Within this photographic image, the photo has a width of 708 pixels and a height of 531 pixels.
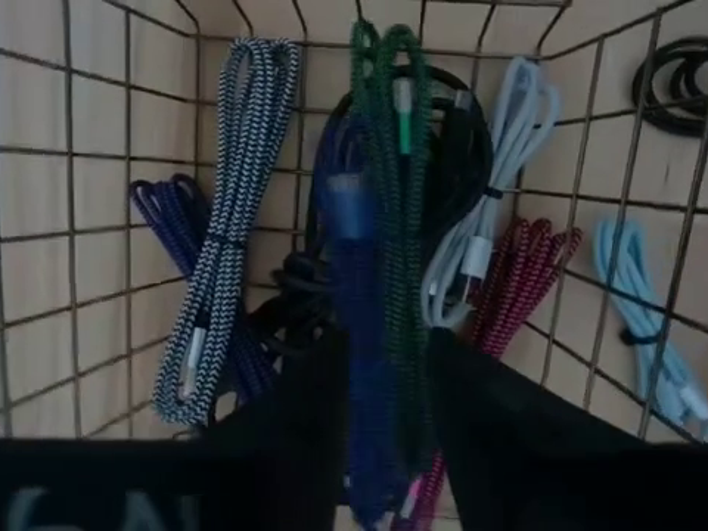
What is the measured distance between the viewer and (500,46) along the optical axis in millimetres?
207

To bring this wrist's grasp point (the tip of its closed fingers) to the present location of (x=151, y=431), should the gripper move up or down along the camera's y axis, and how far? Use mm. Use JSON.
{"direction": "down", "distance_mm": 70}

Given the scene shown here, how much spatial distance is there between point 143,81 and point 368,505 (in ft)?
0.712

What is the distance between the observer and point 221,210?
0.202 metres

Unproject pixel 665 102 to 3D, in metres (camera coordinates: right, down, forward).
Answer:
(0.133, -0.070, 0.203)

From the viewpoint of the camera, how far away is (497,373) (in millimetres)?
80

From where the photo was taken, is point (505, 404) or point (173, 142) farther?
point (173, 142)

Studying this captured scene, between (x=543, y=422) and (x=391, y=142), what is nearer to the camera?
(x=543, y=422)

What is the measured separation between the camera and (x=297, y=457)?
0.181 ft

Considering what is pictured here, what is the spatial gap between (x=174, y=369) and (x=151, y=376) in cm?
6.8

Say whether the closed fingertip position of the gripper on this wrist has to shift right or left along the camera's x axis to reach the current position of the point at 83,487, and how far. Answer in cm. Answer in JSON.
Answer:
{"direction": "left", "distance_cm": 2.9}

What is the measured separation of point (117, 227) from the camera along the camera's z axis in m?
0.237

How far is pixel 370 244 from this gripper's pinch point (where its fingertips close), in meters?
0.082

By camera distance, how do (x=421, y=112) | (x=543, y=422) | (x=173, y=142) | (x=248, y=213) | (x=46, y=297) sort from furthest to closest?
(x=46, y=297), (x=173, y=142), (x=248, y=213), (x=421, y=112), (x=543, y=422)

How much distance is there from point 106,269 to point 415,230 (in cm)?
16.1

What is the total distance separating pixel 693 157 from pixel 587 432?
201 millimetres

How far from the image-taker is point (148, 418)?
25.6 centimetres

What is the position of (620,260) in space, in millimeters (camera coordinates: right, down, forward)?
(119, -2, 213)

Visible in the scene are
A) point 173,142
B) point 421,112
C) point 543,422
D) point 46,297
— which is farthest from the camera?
point 46,297

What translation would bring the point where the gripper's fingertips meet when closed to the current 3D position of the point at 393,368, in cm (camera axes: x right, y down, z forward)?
(0.5, 2.0, 7.9)

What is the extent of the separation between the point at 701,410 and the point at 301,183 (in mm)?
209

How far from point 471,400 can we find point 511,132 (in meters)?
0.154

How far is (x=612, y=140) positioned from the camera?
0.689ft

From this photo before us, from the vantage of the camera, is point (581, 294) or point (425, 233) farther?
point (581, 294)

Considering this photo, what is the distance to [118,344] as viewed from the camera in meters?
0.250

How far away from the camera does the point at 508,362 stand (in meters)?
0.232

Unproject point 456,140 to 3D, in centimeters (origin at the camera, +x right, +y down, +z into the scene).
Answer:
(4.1, -5.0, 19.2)
